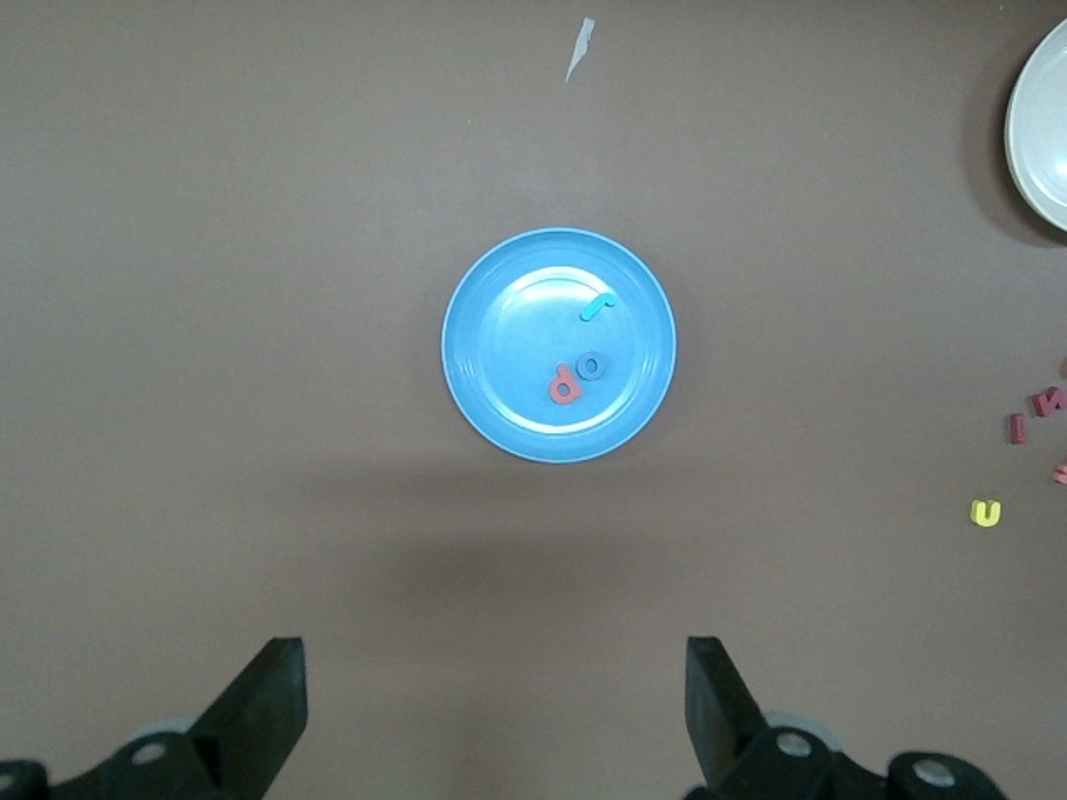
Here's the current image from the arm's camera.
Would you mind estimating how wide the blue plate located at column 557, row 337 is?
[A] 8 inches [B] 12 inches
[A] 8 inches
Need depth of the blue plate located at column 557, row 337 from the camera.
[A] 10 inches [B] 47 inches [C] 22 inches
[C] 22 inches
